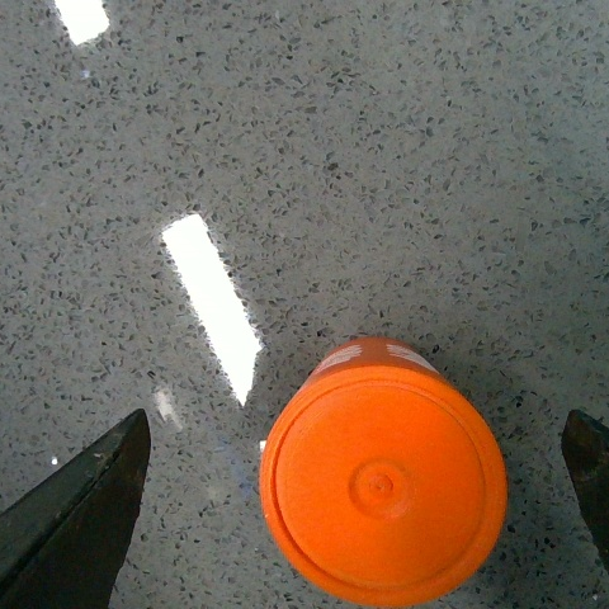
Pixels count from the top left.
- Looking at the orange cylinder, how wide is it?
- approximately 4.4 centimeters
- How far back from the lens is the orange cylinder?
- approximately 9.1 centimeters
